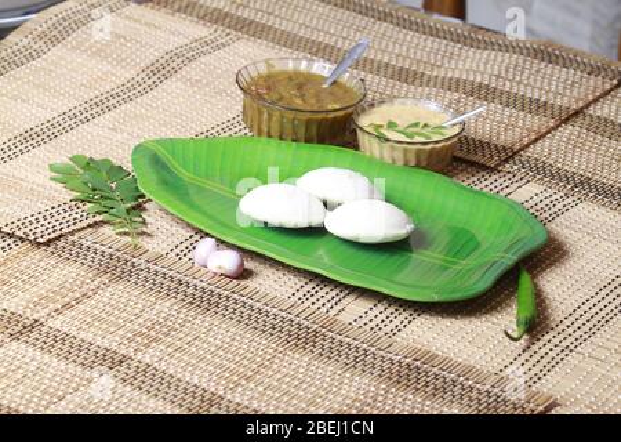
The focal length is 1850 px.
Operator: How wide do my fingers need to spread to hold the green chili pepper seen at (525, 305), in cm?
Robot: 1.2 centimeters
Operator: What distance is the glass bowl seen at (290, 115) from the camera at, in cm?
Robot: 147.4 centimeters
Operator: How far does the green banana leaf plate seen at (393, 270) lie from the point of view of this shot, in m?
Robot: 1.312 meters
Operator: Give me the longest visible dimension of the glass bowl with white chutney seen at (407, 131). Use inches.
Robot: 3.3 inches
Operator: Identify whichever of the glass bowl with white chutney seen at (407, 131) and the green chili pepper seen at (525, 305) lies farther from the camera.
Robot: The glass bowl with white chutney
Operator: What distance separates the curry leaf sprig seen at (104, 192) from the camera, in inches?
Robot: 54.9 inches
